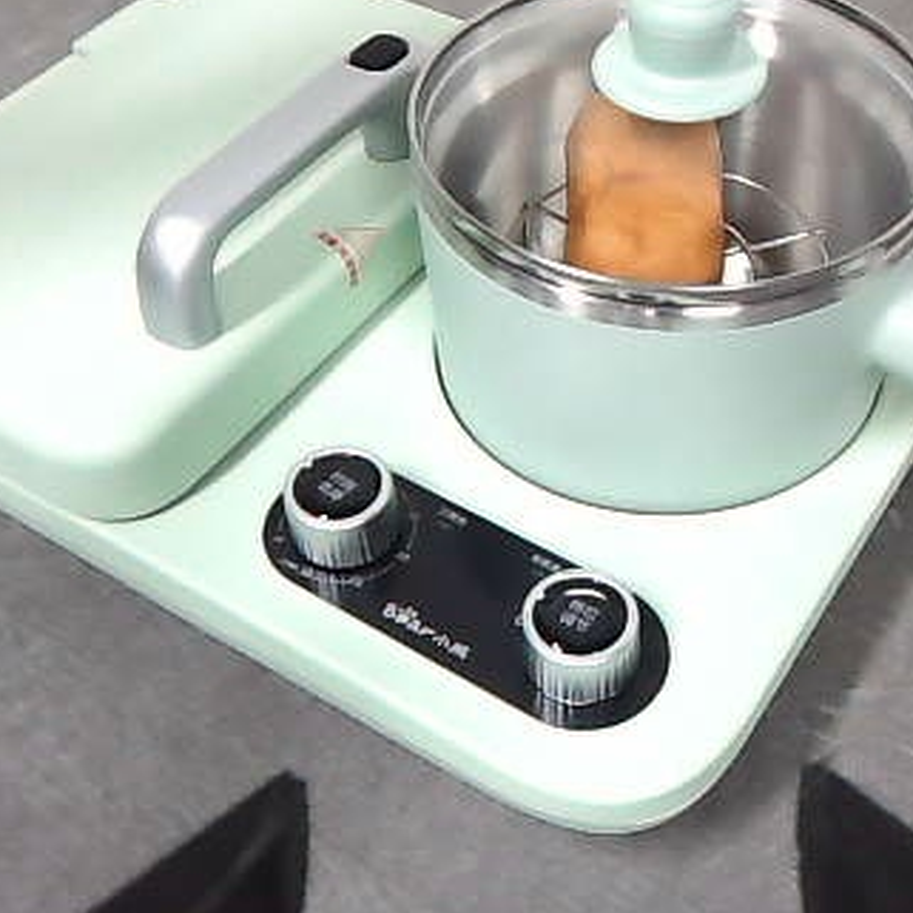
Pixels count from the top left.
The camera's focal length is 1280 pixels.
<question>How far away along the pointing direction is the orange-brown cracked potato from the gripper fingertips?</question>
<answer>approximately 273 millimeters</answer>
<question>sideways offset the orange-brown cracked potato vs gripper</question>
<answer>right: 29 millimeters</answer>
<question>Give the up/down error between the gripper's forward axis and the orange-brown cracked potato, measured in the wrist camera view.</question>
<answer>up: 23 millimeters</answer>
